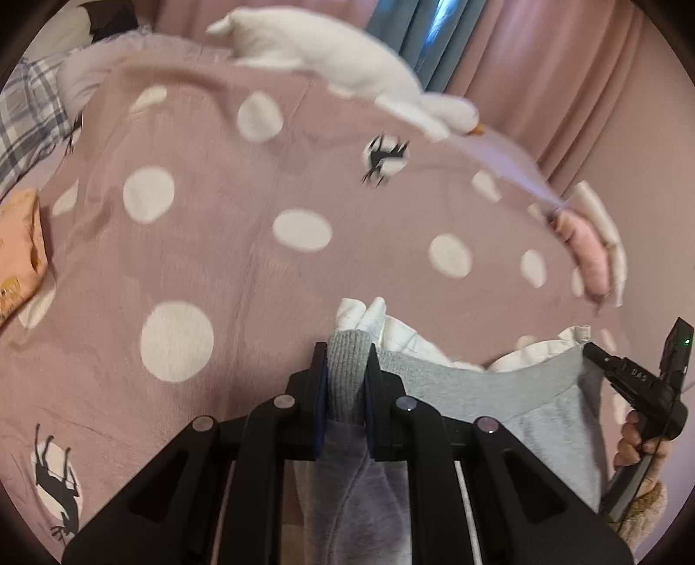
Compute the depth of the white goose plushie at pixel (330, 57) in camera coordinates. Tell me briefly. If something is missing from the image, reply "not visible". Roughly 342 mm from the viewpoint.
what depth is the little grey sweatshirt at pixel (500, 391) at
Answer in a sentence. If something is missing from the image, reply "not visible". It's 195 mm away.
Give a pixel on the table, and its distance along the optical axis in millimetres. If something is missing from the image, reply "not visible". not visible
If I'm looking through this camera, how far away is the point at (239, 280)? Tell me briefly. 226 mm from the camera.
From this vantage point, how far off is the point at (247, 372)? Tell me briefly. Somewhere near 179 mm.
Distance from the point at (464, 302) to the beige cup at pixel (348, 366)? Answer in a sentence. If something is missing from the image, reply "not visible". not visible
